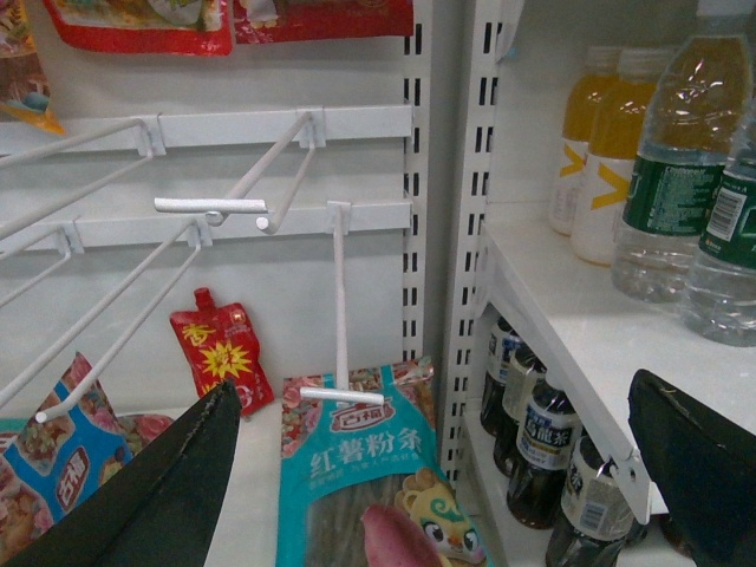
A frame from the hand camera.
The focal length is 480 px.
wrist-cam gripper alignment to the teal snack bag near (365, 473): left: 0.032 m / down: 0.332 m
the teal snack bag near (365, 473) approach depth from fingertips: 0.249 m
